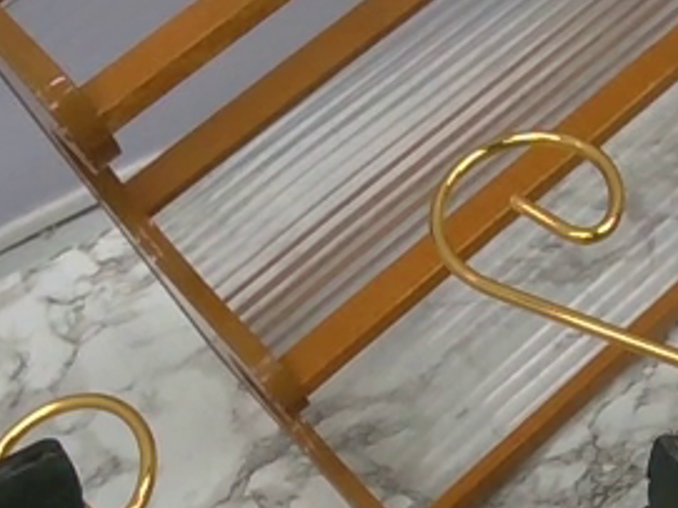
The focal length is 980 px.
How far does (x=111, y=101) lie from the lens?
1.004 feet

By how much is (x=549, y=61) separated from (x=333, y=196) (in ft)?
0.486

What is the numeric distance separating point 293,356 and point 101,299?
0.279 m

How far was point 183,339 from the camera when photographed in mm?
610

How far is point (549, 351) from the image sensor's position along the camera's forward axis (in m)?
0.546

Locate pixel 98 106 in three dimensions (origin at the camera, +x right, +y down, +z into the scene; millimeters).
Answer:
(-72, -44, 305)

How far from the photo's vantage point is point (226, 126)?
47.9 centimetres

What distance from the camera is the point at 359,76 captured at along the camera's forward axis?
563 mm

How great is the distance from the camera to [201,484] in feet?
1.823

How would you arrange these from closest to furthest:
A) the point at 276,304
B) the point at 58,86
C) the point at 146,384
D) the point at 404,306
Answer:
the point at 58,86
the point at 404,306
the point at 276,304
the point at 146,384

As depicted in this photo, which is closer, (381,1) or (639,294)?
(381,1)

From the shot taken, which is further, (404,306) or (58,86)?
(404,306)

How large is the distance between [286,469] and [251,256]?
120 millimetres

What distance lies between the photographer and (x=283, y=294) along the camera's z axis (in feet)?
1.652

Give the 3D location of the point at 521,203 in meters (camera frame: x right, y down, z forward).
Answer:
(0.078, -0.021, 0.417)

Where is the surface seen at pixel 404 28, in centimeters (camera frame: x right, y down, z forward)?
(3.4, -11.3, 50.6)

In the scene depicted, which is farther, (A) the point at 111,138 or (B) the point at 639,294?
(B) the point at 639,294

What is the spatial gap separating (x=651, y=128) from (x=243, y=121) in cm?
27.3

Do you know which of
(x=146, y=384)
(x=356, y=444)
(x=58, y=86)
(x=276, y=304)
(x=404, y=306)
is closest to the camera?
(x=58, y=86)

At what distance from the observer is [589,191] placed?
59.6 cm

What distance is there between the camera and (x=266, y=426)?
1.851ft

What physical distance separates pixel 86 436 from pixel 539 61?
34.8cm

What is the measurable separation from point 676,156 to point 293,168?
23.7cm
